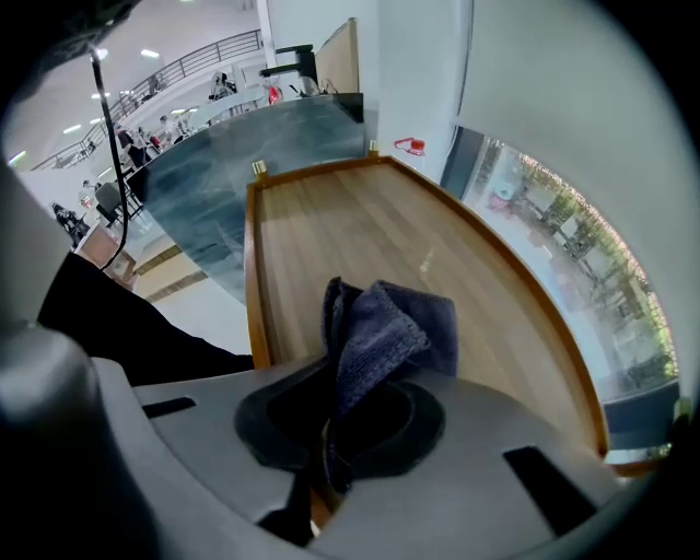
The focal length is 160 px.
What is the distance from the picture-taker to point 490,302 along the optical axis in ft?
0.453

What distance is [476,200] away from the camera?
0.547 metres

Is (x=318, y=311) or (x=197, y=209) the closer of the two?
(x=318, y=311)

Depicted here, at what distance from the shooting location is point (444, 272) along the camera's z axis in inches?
6.30

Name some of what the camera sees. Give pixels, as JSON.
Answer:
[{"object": "dark blue cloth", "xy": [384, 323]}]

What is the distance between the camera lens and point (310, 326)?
0.130 meters

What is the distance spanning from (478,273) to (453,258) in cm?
3.4

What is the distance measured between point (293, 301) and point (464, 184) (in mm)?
650

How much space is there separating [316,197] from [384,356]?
0.235m

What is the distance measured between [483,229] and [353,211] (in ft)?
0.595

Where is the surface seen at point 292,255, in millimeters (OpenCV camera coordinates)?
(-58, -21, 173)

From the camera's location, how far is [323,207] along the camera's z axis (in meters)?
0.222

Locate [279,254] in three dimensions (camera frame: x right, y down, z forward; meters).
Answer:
(-0.074, -0.023, 0.173)

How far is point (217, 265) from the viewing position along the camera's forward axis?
407mm

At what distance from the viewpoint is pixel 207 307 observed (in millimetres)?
939

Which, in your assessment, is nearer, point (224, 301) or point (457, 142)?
point (457, 142)

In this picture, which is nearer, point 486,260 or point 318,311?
point 318,311

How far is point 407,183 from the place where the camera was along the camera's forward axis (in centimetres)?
26.2
